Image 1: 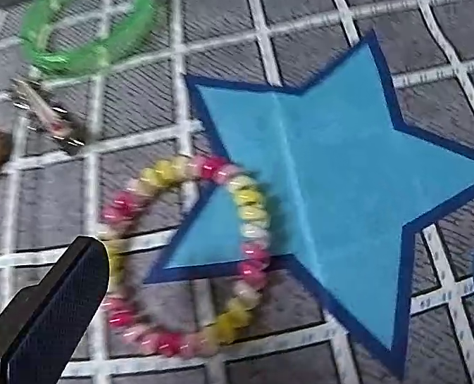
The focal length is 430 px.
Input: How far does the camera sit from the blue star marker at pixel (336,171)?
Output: 15 centimetres.
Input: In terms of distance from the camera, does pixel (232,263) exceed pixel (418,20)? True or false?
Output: False.
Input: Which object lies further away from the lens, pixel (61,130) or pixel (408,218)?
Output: Pixel (61,130).
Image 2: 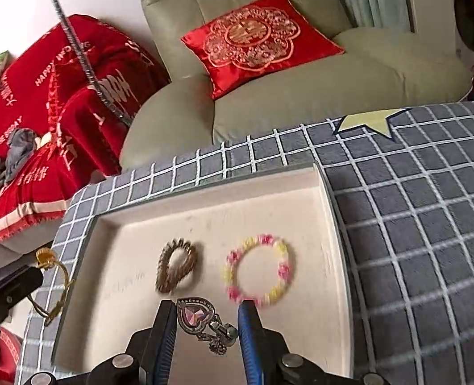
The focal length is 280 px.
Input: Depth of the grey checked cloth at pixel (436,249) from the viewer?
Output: 20 centimetres.
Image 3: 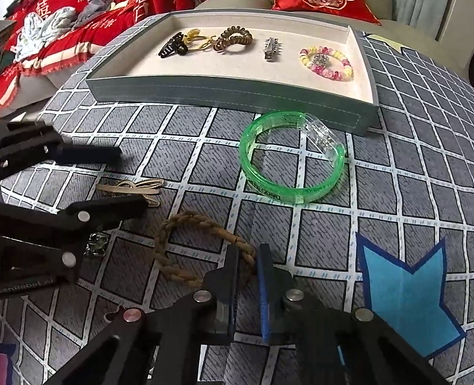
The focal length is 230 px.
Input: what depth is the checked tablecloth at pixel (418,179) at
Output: 15 centimetres.
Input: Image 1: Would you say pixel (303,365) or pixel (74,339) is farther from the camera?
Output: Pixel (303,365).
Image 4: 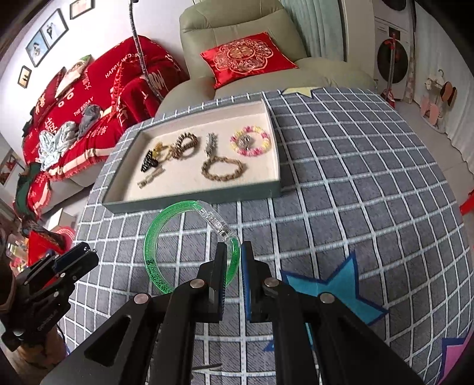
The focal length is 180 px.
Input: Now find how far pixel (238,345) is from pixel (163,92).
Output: 126 centimetres.
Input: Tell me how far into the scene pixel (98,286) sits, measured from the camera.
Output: 21 centimetres.
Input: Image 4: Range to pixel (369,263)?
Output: 15 centimetres.
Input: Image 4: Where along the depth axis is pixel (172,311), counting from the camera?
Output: 6 centimetres.
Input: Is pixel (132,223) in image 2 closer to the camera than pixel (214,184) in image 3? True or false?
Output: False.
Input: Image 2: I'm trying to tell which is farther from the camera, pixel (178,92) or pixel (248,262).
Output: Pixel (178,92).
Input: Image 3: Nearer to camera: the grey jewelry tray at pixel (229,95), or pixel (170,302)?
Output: Pixel (170,302).
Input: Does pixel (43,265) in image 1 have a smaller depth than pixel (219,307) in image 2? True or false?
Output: True.
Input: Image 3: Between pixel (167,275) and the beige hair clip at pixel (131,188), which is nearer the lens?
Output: Pixel (167,275).
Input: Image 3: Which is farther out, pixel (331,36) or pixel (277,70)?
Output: Pixel (331,36).
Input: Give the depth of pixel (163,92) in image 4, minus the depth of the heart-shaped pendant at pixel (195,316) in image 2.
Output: 84 centimetres.
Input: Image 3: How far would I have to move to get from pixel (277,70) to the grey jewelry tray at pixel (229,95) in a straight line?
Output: 8 centimetres.
